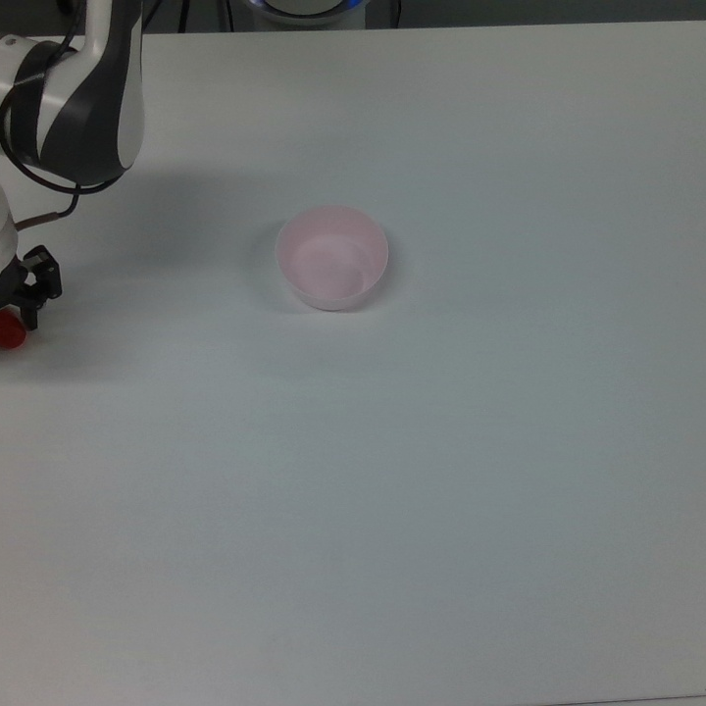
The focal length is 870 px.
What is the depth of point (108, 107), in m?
0.67
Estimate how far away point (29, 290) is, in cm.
88.0
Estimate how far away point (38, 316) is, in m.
0.91
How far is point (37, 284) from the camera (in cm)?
88.1
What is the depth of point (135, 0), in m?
0.68
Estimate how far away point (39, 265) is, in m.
0.84
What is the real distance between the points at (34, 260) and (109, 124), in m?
0.23
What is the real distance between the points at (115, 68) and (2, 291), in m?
0.23
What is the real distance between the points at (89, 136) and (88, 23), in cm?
8.8
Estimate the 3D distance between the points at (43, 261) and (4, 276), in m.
0.08
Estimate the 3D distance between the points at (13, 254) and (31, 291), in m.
0.14
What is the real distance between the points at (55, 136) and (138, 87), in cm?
7.8
